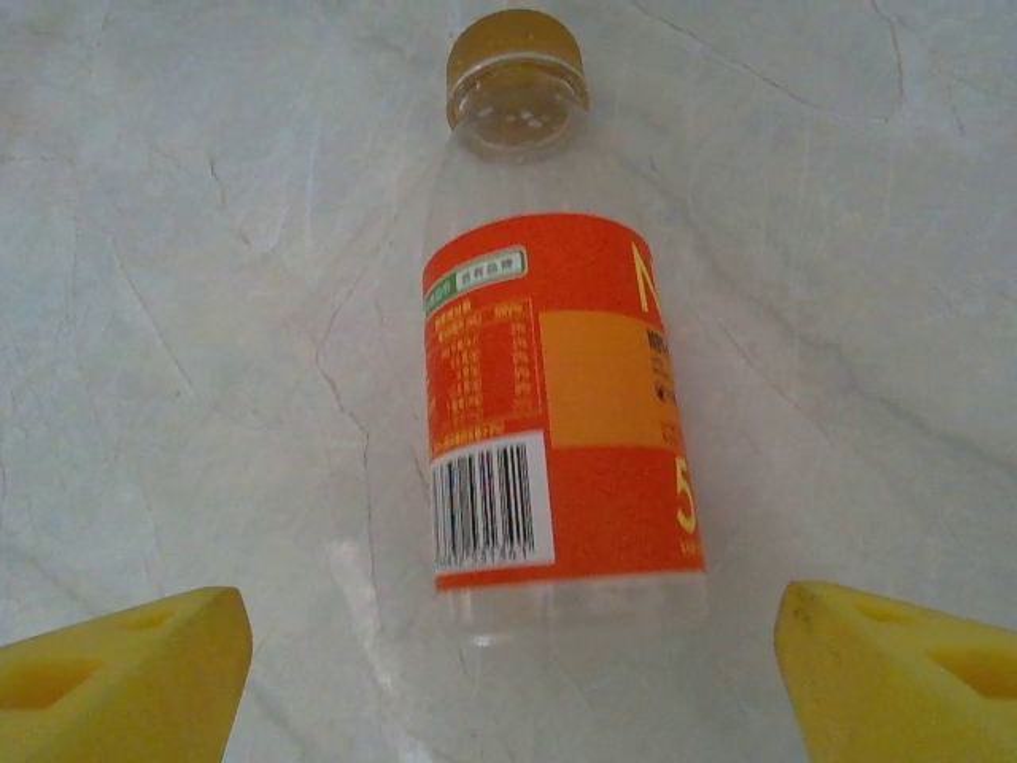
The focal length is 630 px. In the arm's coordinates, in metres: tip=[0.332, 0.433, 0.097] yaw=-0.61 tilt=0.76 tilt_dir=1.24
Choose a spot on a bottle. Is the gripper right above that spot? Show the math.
Bottle: pixel (563, 504)
Spot straight below the gripper: (537, 609)
Offset right in the picture ≈ 0.005 m
Offset up in the picture ≈ 0.018 m
Picture right, in the arm's axes = (cos(yaw), sin(yaw)) = (cos(-0.61), sin(-0.61)) = (0.820, -0.573)
Picture up, in the arm's axes = (-sin(yaw), cos(yaw)) = (0.573, 0.820)
Move = offset right × picture right + offset up × picture up = 0.005 × (0.820, -0.573) + 0.018 × (0.573, 0.820) = (0.014, 0.012) m
Target = tip + move = (0.332, 0.433) + (0.014, 0.012) = (0.346, 0.445) m
Distance to move = √(0.014² + 0.012²) = 0.018 m
Lined up (within 0.02 m)? 0.018 < 0.02, so yes
